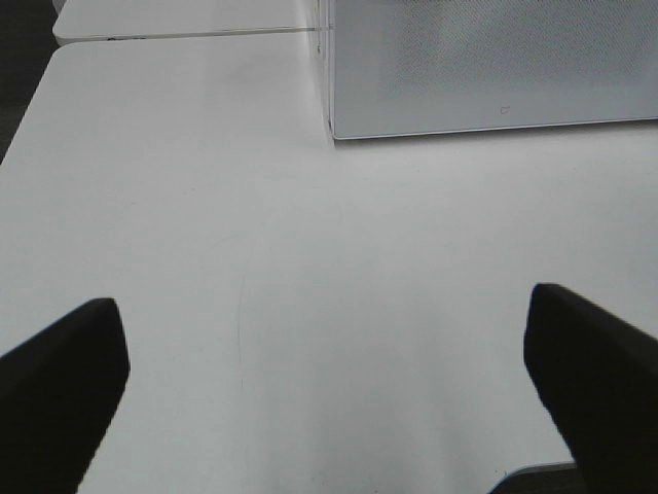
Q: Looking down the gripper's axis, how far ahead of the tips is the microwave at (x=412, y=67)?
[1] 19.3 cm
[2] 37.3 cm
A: 2
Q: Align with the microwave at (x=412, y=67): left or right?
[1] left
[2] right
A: 2
